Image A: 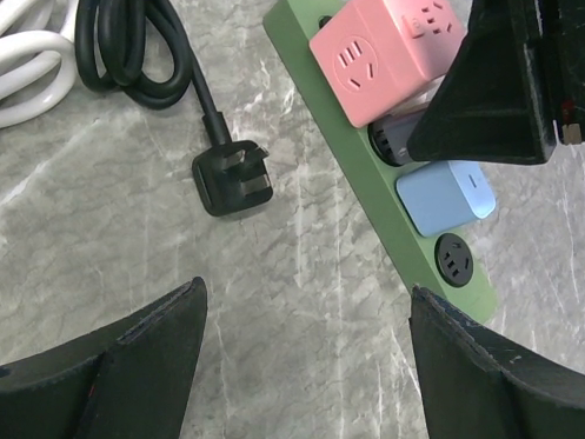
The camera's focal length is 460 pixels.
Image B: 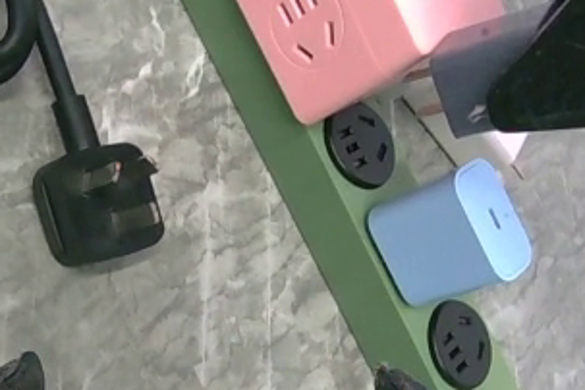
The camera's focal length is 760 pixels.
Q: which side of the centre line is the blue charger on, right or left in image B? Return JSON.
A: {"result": "right"}
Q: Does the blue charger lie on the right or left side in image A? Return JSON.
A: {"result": "right"}
